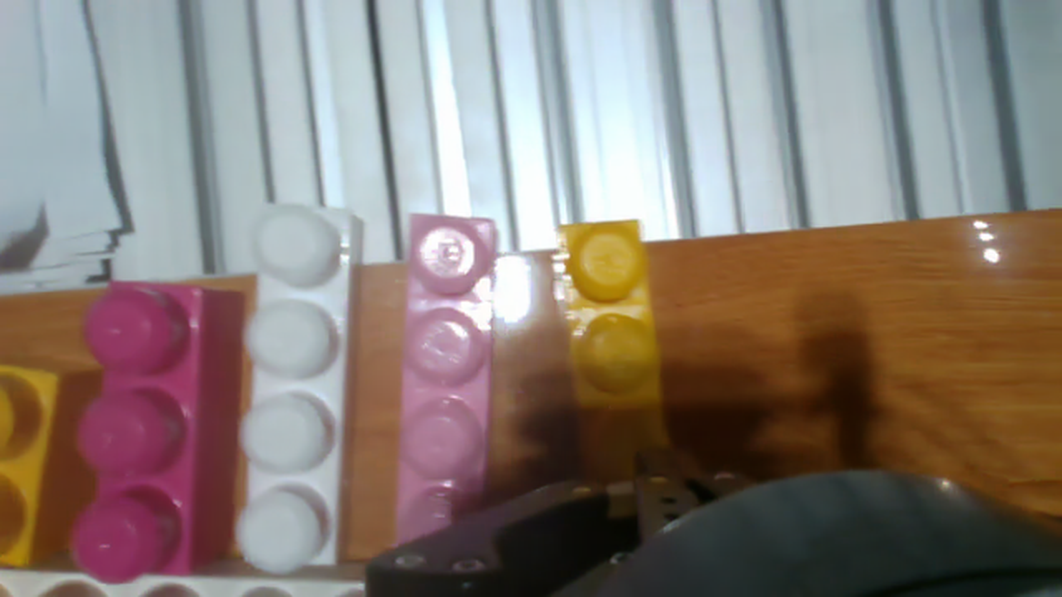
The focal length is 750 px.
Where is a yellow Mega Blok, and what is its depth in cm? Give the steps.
Location: (45, 395)
Opposite edges: (50, 365), (50, 554)
Size in pixels = 554 - 365 = 189 px
Actual size ≈ 6.4 cm
Depth = focal length · actual size / size in pixels = 750 · 6.4 / 189 = 25.4 cm
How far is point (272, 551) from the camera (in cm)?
24.4
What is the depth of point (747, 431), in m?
0.291
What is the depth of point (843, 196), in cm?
30.0
